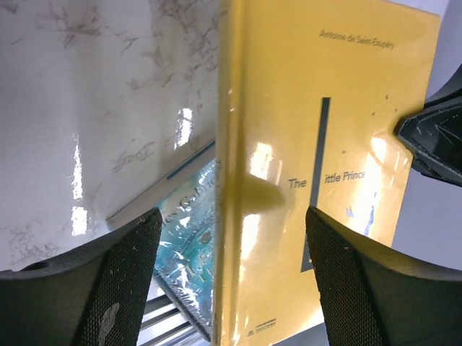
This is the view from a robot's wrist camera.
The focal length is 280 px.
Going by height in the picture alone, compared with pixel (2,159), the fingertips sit lower.
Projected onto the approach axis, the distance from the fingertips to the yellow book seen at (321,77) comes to 5.1 centimetres.
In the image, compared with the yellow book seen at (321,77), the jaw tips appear lower.
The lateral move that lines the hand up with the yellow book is 4.7 centimetres to the right.
